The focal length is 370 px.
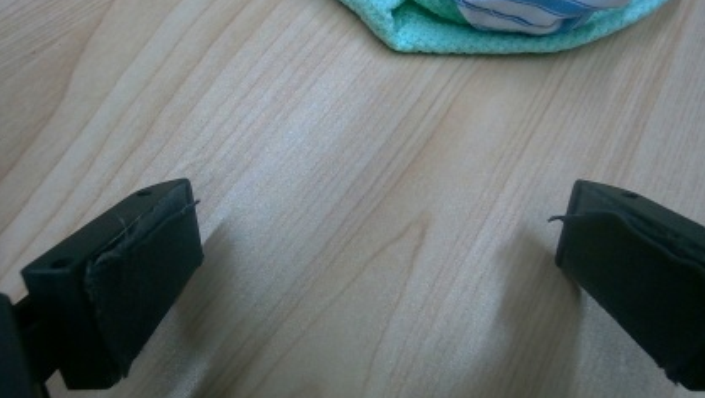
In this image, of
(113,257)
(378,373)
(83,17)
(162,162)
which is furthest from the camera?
(83,17)

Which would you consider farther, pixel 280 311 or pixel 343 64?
pixel 343 64

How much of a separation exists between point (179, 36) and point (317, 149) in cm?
6.6

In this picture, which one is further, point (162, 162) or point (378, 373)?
point (162, 162)

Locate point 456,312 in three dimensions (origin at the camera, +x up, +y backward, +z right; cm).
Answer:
(-2.8, -9.0, 2.5)

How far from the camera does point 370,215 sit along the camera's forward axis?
9.9 centimetres

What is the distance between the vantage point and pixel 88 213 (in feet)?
0.323

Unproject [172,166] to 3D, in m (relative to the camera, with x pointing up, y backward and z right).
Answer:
(0.009, -0.104, -0.052)

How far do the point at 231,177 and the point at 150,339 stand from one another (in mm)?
45

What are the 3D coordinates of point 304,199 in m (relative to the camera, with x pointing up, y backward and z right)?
(0.000, -0.101, -0.013)

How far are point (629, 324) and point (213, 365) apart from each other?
3.41 inches

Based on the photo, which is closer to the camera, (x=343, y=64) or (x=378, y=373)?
(x=378, y=373)

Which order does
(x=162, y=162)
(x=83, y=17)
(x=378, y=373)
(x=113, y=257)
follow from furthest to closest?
(x=83, y=17)
(x=162, y=162)
(x=378, y=373)
(x=113, y=257)

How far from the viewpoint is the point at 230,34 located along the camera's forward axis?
0.124 meters

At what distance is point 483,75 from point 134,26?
4.74 inches

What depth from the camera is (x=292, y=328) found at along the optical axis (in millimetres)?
88

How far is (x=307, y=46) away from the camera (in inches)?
4.83

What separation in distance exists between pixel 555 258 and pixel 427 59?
2.86 inches

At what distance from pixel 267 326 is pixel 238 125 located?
0.059 meters

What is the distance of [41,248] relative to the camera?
0.094m

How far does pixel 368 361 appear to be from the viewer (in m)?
0.085

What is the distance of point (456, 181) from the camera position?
10.4 centimetres

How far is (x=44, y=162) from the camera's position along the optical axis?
4.09 inches
